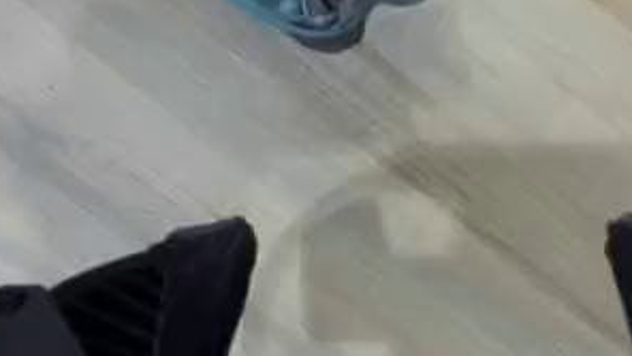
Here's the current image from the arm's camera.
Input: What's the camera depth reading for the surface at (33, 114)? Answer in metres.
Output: 0.431 metres
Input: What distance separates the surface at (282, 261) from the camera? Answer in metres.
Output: 0.420 metres
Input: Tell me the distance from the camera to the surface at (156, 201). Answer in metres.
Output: 0.426 metres
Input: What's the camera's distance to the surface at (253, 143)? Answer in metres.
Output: 0.419 metres
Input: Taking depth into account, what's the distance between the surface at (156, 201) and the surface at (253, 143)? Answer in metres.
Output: 0.059 metres
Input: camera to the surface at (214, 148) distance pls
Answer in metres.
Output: 0.421 metres
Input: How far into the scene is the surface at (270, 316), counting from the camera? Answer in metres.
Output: 0.422 metres
